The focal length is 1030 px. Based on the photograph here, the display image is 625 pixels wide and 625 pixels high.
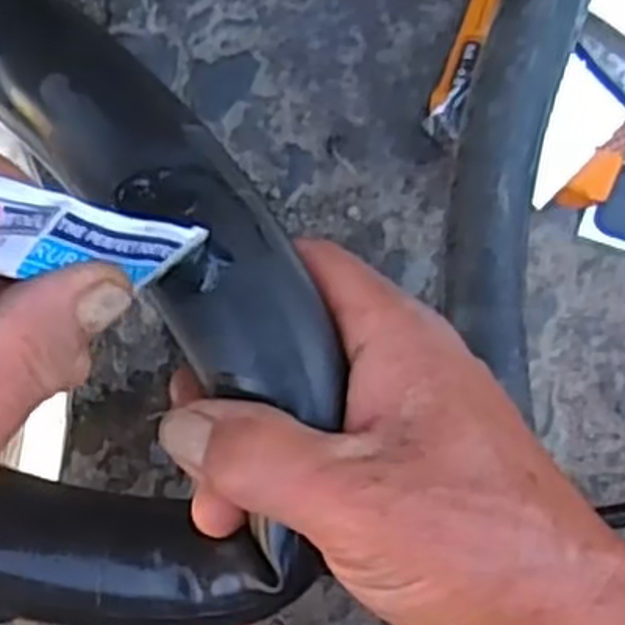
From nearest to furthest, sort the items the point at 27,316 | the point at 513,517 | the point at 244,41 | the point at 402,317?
1. the point at 27,316
2. the point at 513,517
3. the point at 402,317
4. the point at 244,41

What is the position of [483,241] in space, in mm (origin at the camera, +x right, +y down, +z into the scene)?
(65, -27, 401)

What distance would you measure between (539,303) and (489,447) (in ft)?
0.729

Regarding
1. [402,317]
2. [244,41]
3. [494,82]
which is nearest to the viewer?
[402,317]

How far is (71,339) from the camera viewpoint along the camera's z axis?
231 mm

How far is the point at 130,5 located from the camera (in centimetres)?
46.0

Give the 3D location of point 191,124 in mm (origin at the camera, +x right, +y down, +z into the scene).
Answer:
(-34, -53, 293)

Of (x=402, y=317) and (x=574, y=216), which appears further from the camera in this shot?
(x=574, y=216)

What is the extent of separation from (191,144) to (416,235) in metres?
0.194

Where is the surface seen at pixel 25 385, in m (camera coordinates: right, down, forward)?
(-0.063, 0.016, 0.222)

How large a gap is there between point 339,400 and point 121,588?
8.2cm

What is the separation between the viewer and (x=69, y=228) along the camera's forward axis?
228 millimetres

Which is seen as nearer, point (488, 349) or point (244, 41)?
point (488, 349)

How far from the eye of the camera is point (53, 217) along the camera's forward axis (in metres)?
0.221

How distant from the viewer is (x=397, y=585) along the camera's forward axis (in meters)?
0.247

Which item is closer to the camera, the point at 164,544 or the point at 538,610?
the point at 538,610

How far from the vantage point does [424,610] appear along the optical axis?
0.248m

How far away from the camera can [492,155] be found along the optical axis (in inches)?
15.73

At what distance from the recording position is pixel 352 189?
1.526 feet

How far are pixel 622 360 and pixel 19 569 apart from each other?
294mm

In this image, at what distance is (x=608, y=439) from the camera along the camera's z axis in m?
0.473

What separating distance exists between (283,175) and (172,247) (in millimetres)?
209

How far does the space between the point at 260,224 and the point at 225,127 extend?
19.4 cm
